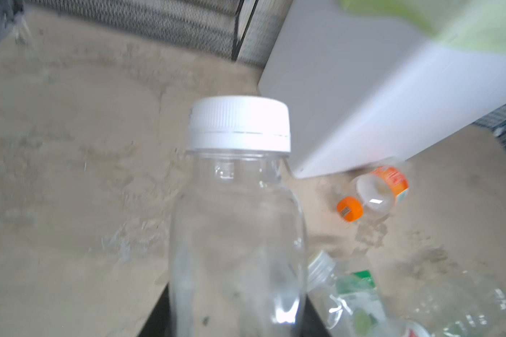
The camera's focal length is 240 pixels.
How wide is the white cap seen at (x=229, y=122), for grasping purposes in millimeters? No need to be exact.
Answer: 15
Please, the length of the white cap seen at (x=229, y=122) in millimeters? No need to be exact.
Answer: 32
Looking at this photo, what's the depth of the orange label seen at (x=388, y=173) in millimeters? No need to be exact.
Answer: 370
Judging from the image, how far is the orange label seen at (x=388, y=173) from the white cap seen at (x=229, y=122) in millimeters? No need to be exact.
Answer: 389
